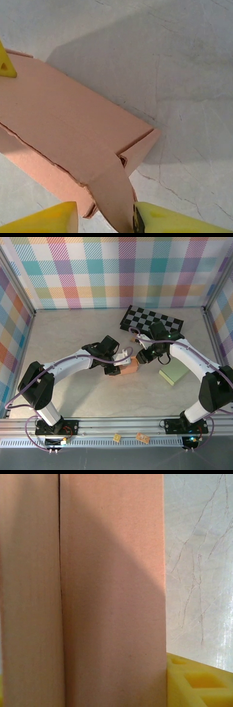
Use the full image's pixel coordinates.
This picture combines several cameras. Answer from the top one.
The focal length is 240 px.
Hand frame: the box at (44, 119)'s up/down offset from the tool axis (centimetres)?
up: 2.4
To center the gripper on the box at (44, 119), go left or right?
left
In the direction the fingers point, how far is the box at (44, 119) ahead of the jaws (centimetres)? Digits only.
3.8
